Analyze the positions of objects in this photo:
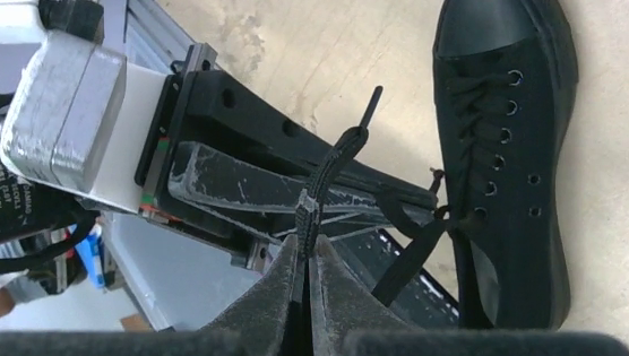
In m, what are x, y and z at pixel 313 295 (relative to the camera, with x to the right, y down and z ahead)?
(0.000, 0.023, 0.095)

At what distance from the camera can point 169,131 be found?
0.197 m

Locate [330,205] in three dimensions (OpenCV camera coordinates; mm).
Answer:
(7, 12, 218)

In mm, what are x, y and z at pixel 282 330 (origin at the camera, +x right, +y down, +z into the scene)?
(-5, 24, 76)

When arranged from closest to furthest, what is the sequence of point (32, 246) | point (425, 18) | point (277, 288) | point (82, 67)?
1. point (277, 288)
2. point (82, 67)
3. point (32, 246)
4. point (425, 18)

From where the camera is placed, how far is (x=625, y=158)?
0.936 feet

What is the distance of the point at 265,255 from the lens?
263mm

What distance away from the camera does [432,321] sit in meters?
0.419

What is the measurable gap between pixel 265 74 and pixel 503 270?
1.066 feet

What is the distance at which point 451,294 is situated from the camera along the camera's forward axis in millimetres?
401

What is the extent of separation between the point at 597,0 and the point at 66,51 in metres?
0.276

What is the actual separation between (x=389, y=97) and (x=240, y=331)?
351 millimetres

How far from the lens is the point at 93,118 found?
16.1cm

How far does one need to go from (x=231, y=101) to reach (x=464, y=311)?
0.745 ft

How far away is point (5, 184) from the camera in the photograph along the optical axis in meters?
0.204

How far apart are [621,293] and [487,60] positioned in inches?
6.57

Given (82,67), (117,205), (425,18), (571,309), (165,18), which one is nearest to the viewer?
(82,67)

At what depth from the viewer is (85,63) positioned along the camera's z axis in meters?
0.158

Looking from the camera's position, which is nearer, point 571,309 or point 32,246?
point 32,246

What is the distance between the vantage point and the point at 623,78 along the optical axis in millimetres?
277

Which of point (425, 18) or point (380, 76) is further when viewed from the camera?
point (380, 76)

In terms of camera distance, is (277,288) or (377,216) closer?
(277,288)
